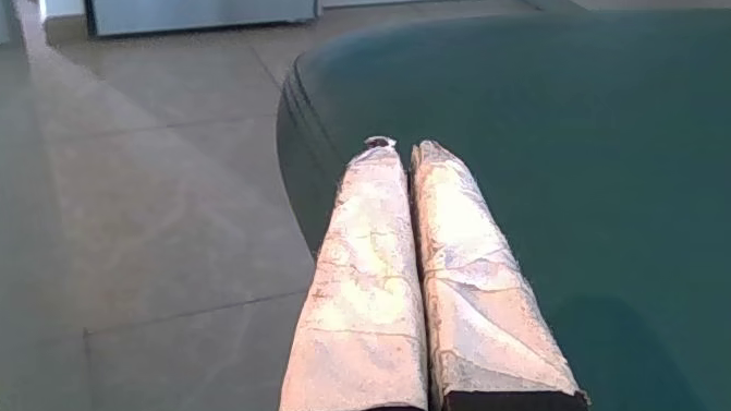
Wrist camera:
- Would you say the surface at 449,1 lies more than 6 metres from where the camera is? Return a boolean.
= false
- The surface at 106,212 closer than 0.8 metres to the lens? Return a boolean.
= false
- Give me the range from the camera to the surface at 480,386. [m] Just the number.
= 0.08
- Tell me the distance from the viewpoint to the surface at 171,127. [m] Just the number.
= 1.58
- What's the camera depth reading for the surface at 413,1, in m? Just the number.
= 2.34
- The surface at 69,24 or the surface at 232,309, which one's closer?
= surface at 232,309
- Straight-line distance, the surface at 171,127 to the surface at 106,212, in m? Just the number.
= 0.35
